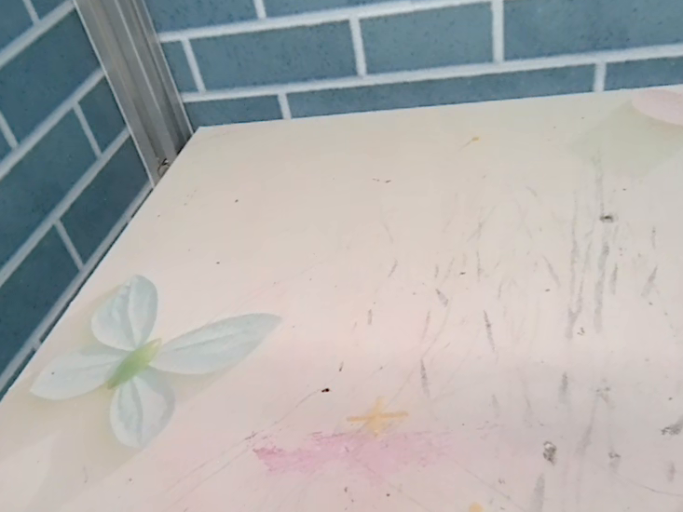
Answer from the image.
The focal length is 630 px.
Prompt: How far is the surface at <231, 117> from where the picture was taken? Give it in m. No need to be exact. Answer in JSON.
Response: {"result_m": 0.49}

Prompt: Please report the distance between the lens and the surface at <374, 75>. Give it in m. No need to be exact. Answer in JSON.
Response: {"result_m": 0.44}

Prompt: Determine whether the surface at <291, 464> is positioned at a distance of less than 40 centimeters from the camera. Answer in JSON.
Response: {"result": true}

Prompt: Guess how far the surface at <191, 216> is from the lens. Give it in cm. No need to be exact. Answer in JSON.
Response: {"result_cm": 37}

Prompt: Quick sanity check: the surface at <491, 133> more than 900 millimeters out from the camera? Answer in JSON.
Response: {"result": false}

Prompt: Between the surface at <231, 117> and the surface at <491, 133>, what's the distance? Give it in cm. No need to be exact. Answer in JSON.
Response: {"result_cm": 21}

